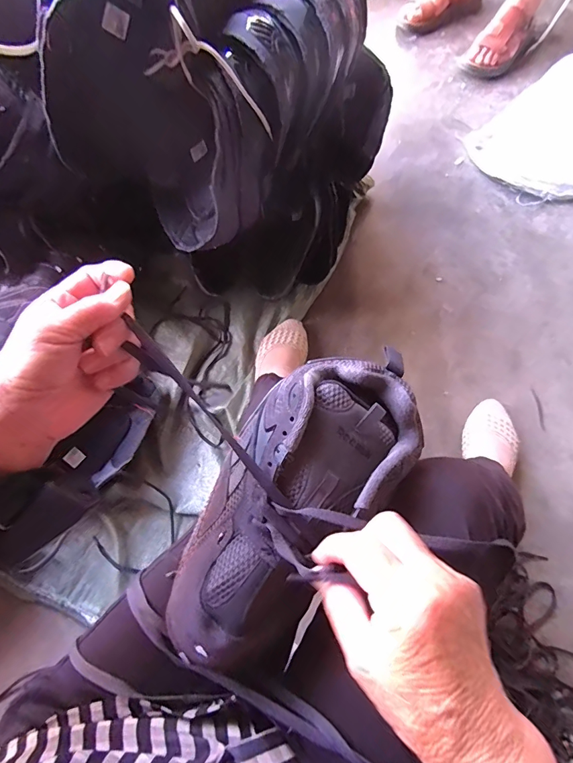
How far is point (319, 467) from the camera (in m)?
0.25
